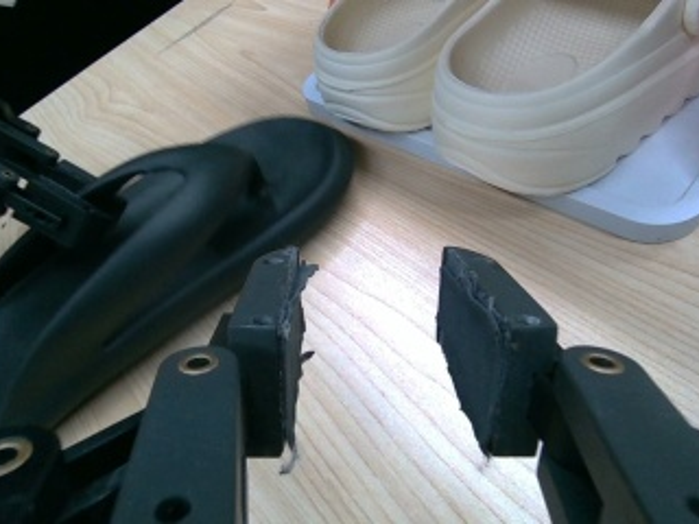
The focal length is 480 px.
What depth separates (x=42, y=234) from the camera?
9.61 inches

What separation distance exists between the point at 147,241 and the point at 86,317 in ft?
0.139

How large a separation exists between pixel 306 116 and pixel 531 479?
25.0 centimetres

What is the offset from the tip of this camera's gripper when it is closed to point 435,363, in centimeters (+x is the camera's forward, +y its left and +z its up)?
(8.7, -3.1, -3.6)

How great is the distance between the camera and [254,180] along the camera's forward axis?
9.68 inches

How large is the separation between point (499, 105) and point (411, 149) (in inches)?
3.39

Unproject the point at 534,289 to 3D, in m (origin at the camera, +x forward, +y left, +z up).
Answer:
(0.207, -0.079, -0.012)

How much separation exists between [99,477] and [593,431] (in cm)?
6.5

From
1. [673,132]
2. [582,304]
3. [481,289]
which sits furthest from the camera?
[673,132]

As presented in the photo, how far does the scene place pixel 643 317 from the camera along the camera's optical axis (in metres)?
0.188

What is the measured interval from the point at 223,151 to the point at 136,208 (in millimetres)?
53

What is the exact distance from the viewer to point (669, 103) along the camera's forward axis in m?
0.210

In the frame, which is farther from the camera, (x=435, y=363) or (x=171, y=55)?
(x=171, y=55)

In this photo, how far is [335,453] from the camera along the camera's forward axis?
18.9 cm

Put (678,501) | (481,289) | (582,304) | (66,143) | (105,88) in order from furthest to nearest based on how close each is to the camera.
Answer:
(105,88) → (66,143) → (582,304) → (481,289) → (678,501)

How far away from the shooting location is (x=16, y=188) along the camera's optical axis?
0.691ft

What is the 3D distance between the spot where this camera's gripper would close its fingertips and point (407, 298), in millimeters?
111

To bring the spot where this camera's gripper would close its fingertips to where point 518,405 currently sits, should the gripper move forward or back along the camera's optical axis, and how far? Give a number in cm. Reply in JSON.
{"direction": "back", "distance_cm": 3.5}

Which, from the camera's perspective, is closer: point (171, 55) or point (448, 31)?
point (448, 31)

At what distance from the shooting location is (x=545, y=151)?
0.193 metres

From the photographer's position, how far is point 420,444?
0.183 m

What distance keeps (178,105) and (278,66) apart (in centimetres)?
8.7

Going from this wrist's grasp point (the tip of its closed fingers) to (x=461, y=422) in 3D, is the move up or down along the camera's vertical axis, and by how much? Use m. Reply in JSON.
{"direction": "down", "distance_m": 0.055}

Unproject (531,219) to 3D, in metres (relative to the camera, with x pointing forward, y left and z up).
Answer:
(0.227, -0.086, 0.020)

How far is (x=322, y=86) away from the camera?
0.262m

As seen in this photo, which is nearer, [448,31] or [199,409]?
[199,409]

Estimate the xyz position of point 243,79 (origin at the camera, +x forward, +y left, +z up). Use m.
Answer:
(0.370, 0.084, 0.144)
